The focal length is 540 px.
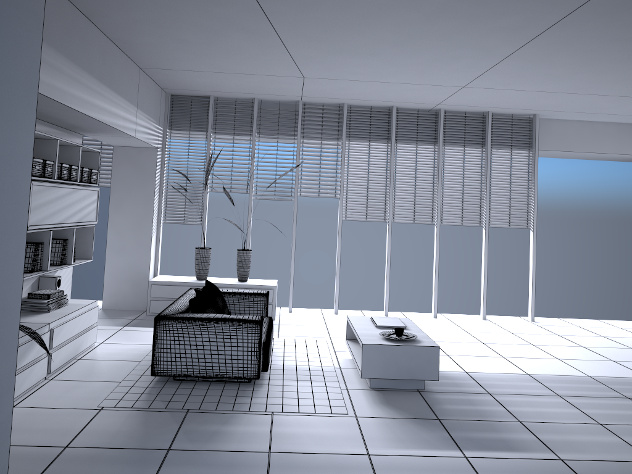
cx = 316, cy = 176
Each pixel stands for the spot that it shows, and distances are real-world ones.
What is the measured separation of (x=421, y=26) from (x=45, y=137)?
3464 mm

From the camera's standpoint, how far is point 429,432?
3698 millimetres

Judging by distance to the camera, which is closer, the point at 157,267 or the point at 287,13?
the point at 287,13

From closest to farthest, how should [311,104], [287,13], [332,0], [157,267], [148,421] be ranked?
[148,421], [332,0], [287,13], [157,267], [311,104]

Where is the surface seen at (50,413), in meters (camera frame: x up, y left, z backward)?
(-1.62, 1.82, -3.73)

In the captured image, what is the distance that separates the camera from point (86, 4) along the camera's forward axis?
442cm

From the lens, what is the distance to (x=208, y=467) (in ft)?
10.1

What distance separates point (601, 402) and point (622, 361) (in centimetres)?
166

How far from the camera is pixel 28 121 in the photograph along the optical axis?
158cm

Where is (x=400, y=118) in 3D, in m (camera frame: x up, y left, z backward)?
(0.86, -1.26, -8.12)

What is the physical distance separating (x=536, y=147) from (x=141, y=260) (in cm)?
590

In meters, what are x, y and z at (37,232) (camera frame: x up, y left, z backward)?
(-0.51, 2.55, -4.99)

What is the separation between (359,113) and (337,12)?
12.5 ft

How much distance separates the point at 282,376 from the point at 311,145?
12.9 feet

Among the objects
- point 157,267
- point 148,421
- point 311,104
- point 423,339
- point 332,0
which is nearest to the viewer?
point 148,421

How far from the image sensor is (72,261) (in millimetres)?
5541

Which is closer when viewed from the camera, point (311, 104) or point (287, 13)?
point (287, 13)

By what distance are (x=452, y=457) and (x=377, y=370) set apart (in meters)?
1.20

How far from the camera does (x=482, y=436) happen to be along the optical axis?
3.69 meters

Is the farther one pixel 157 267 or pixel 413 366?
pixel 157 267

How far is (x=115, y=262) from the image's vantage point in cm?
740

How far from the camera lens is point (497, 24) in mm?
4442

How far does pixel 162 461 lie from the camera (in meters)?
3.11
